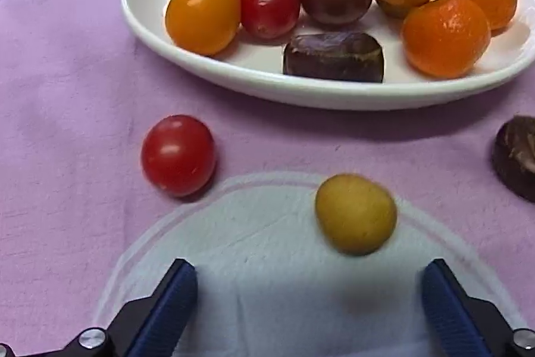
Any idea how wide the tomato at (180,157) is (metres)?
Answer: 0.028 metres
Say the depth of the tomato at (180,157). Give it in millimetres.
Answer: 122 millimetres
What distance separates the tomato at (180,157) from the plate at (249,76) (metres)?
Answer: 0.037 metres
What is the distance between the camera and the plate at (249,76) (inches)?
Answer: 4.8 inches
